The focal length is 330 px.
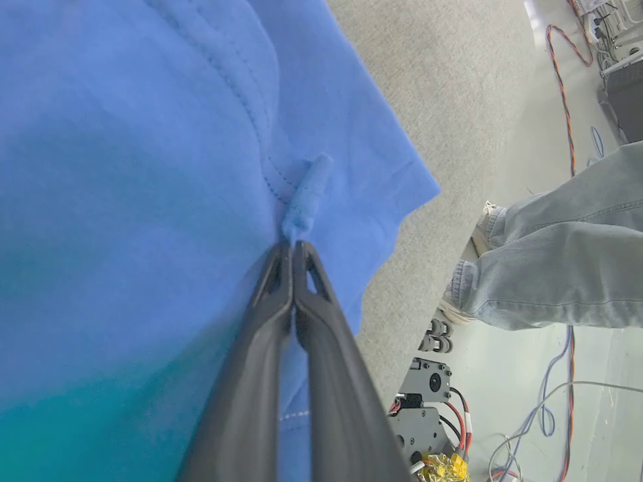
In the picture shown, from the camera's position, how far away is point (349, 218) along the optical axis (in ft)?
0.47

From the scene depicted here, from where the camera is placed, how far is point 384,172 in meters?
0.15

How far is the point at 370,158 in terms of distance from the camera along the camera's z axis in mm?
151

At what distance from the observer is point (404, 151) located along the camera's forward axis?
158 millimetres

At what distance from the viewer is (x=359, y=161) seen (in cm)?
14.8

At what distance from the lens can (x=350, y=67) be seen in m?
0.14
